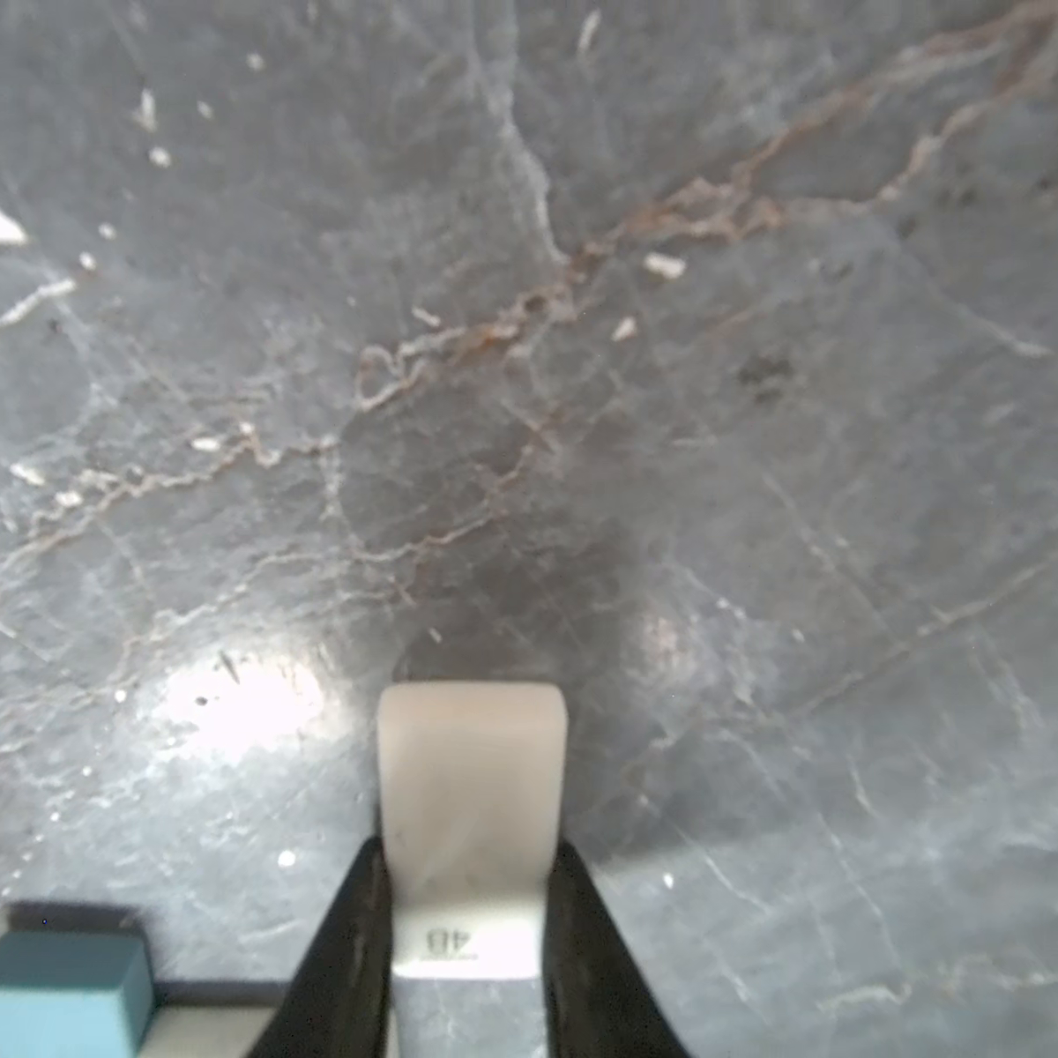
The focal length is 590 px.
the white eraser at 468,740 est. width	1 inch.
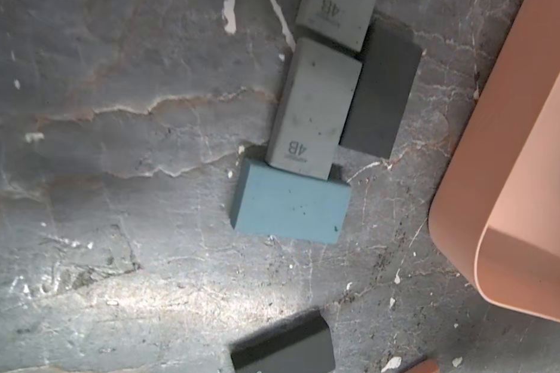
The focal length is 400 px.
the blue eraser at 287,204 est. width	1 inch.
